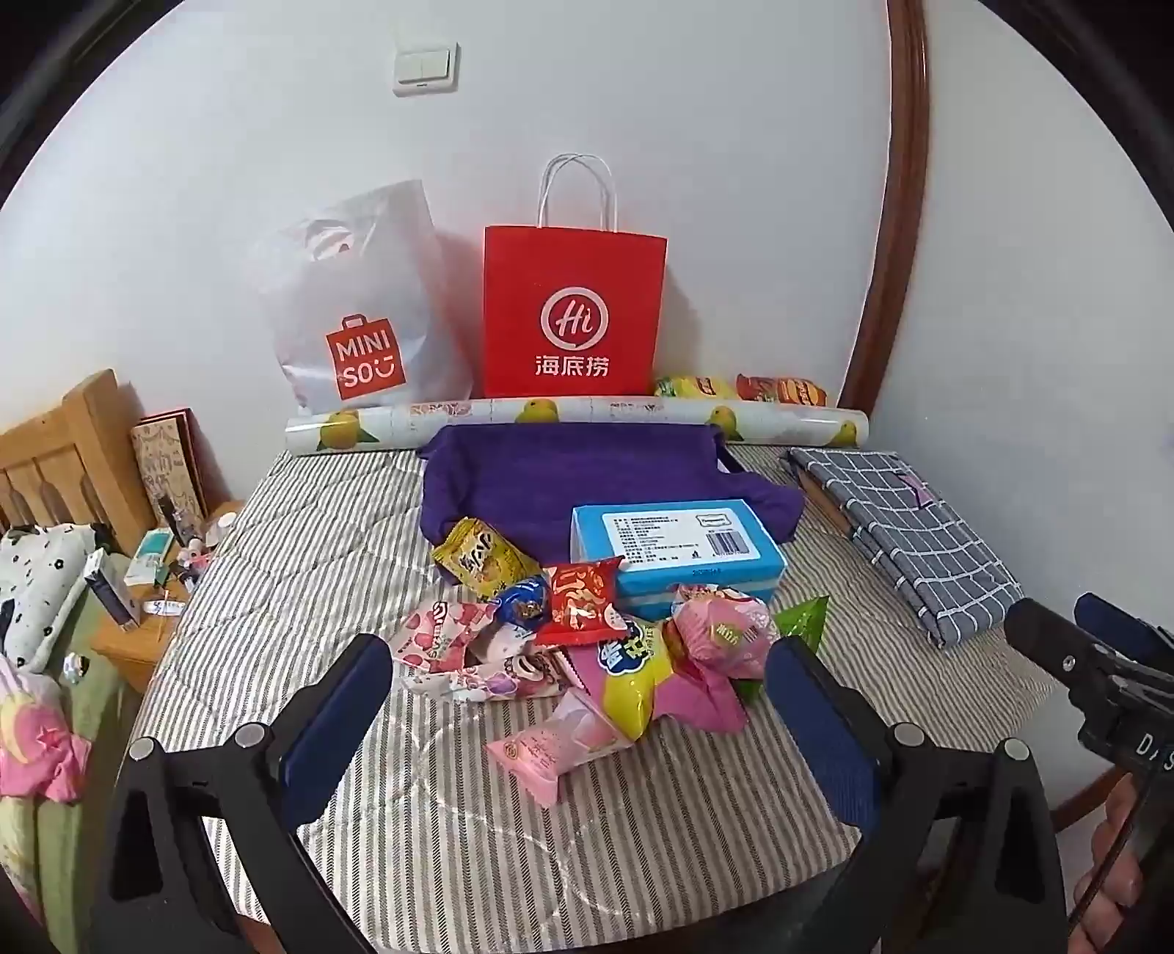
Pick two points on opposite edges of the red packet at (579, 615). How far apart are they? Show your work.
True size: about 5.1 cm
Edges: (576, 563), (581, 645)
Size in the image = sqrt((581 - 576)^2 + (645 - 563)^2) = 82 px
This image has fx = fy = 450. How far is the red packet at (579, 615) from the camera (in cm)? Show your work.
Depth = focal length * true size / size in the image = 450 * 5.1 / 82 = 28.0 cm
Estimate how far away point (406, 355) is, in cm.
49.2
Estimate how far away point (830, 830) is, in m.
0.195
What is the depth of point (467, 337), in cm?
61.3
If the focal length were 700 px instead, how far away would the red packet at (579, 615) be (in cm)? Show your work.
Depth = focal length * true size / size in the image = 700 * 5.1 / 82 = 43.5 cm
